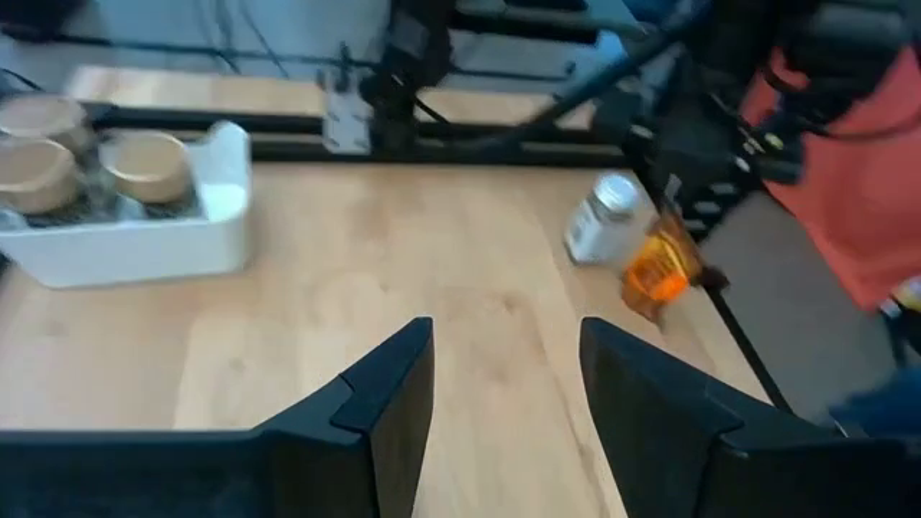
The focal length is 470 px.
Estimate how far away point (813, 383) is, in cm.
152.1
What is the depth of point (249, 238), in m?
0.450
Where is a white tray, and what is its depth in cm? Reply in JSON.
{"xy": [91, 253], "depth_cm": 38.5}
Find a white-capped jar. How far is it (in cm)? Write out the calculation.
Location: (599, 230)
Opposite edges: (572, 215), (631, 222)
Apparent size = sqrt((631 - 572)^2 + (222 - 215)^2) = 59 px
Real size: about 6.4 cm
Distance = focal length * real size / apparent size = 470 * 6.4 / 59 = 51.0 cm
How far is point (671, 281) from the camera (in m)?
0.486
